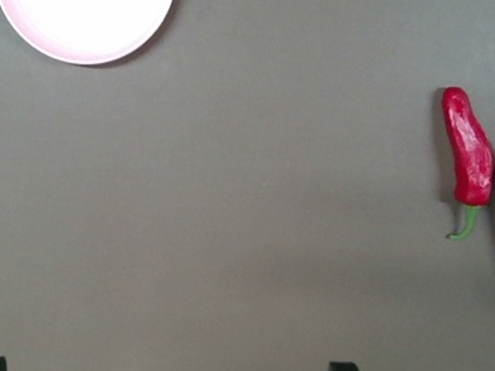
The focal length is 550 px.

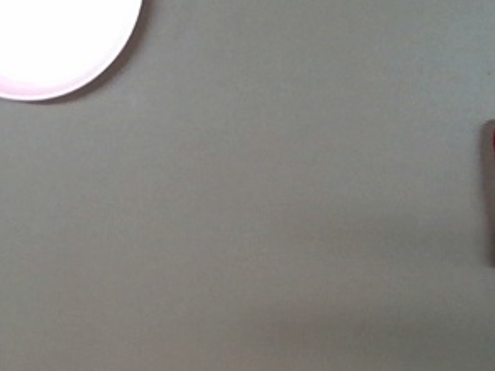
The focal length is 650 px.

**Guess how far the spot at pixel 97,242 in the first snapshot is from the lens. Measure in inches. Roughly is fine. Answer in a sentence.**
The camera depth at the spot at pixel 97,242 in the first snapshot is 25 inches.

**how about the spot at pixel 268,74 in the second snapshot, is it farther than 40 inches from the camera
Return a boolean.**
false

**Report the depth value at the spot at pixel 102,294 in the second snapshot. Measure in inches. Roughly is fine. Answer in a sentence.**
The distance between the camera and the spot at pixel 102,294 in the second snapshot comes out to 23 inches.

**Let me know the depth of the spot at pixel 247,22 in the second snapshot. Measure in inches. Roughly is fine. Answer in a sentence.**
From the lens, the spot at pixel 247,22 in the second snapshot is about 23 inches away.

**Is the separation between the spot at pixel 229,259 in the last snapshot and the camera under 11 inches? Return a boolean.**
false

